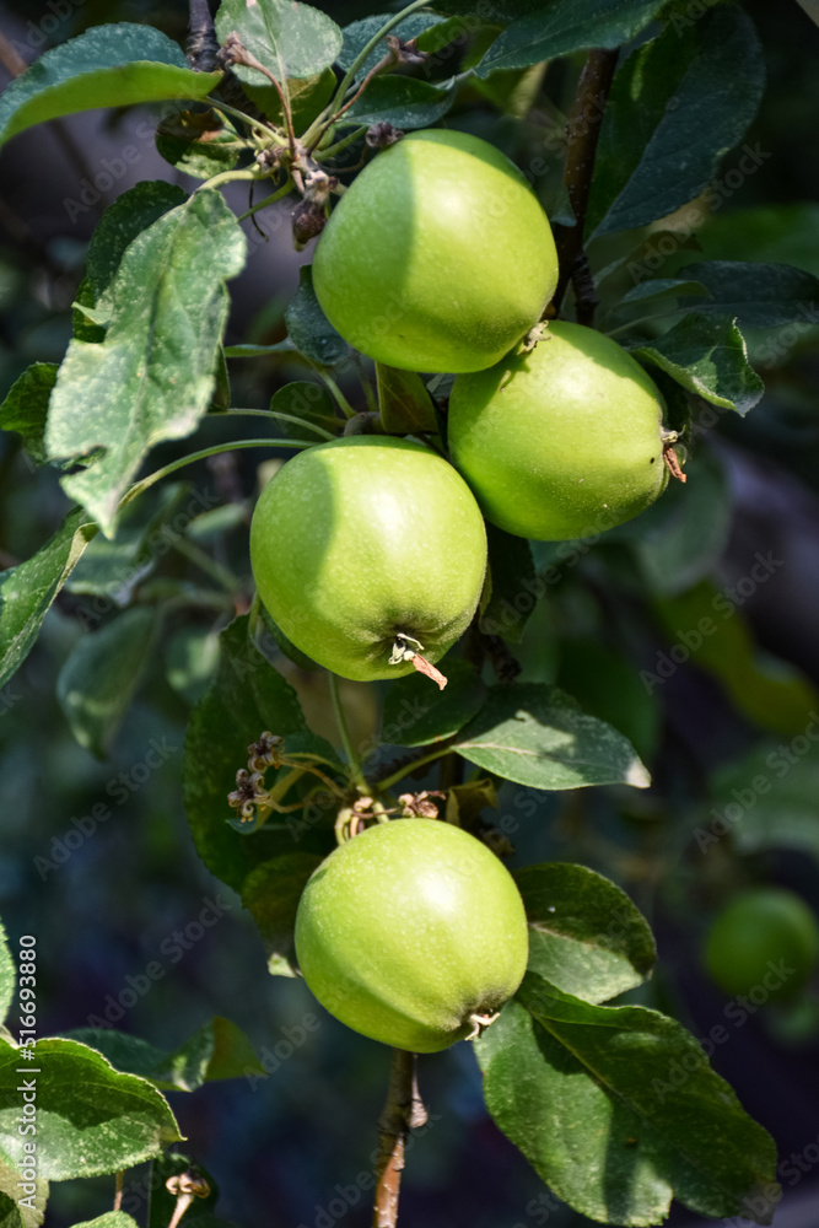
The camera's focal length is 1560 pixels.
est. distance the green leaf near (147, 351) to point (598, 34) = 6 inches.
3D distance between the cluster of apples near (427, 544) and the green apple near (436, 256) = 3 inches.
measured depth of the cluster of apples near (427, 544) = 16 inches.
